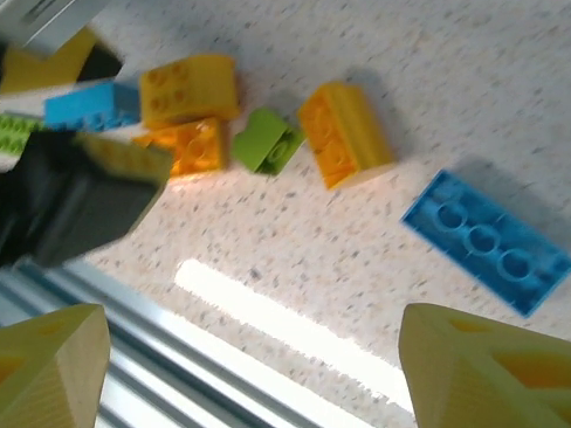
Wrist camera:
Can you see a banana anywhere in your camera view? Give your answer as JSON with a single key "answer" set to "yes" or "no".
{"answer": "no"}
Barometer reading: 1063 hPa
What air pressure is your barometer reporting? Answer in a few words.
1063 hPa
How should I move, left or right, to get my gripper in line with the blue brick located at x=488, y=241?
right
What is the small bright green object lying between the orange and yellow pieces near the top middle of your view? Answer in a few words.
A green toy building brick
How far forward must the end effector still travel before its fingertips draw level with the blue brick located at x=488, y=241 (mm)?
95 millimeters
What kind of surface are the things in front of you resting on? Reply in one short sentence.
They are on a pale, speckled surface.
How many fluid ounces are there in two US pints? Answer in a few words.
32 fluid ounces
